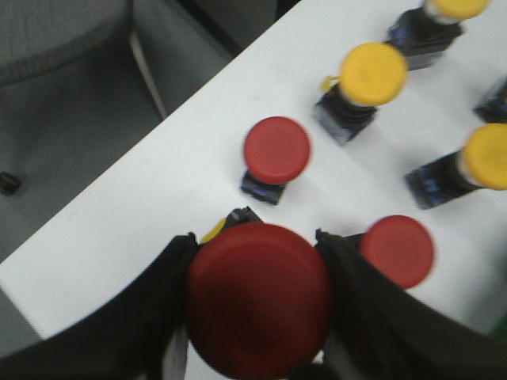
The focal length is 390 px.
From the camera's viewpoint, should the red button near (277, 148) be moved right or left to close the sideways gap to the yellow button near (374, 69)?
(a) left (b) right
b
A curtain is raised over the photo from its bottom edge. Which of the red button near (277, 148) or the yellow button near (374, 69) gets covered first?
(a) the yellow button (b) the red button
b
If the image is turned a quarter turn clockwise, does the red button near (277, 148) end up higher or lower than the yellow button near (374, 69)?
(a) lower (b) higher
b
